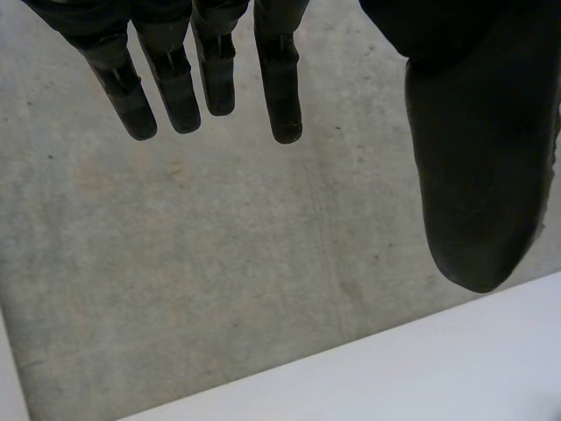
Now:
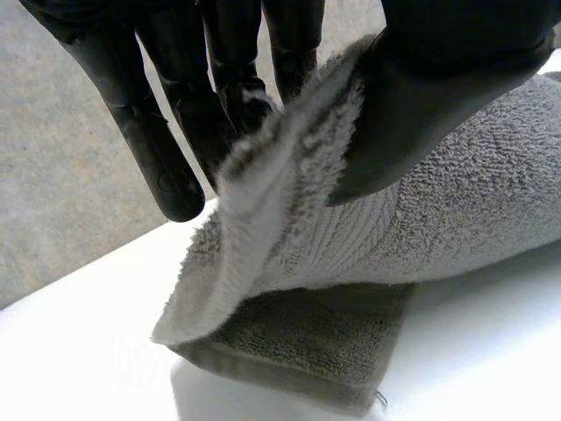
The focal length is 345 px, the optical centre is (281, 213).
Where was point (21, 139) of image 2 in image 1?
[132, 278]
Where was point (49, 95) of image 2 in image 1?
[166, 243]
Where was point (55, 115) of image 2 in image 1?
[166, 261]
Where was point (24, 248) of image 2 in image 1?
[99, 380]
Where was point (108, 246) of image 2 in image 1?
[173, 394]
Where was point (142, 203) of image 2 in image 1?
[218, 355]
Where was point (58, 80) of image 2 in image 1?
[177, 232]
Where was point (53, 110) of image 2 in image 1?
[166, 257]
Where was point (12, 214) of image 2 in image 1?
[101, 345]
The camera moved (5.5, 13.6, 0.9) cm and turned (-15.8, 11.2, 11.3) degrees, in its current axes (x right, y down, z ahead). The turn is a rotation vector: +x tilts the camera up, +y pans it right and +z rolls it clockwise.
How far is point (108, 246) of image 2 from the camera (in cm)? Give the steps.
Same point in image 1: (173, 394)
Lens distortion: small
Without the rotation = (173, 394) rotated by (15.8, -11.2, -11.3) degrees = (138, 317)
Shift in y = 317 - 246 = 71 px
Pixels from centre = 317 - 213 = 104 px
Depth = (focal length * move down - pixels from centre * move ahead) / shift = (345 * 13.6 - 104 * 0.9) / 71 = (4692 - 93.6) / 71 = 4598.4 / 71 = 64.8 cm
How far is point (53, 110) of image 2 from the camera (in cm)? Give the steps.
Same point in image 1: (166, 257)
Lens distortion: small
Without the rotation = (166, 257) rotated by (15.8, -11.2, -11.3) degrees = (88, 192)
Shift in y = 192 - 110 = 82 px
Pixels from centre = 192 - 213 = -21 px
Depth = (focal length * move down - pixels from centre * move ahead) / shift = (345 * 13.6 - (-21) * 0.9) / 82 = (4692 - (-18.9)) / 82 = 4710.9 / 82 = 57.4 cm
